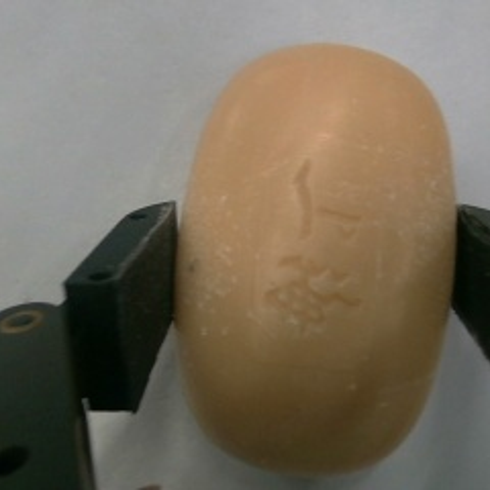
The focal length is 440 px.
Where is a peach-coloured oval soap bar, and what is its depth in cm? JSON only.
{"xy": [317, 241], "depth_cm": 7.8}
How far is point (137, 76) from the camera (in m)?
0.12
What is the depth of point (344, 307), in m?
0.08
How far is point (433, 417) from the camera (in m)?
0.11
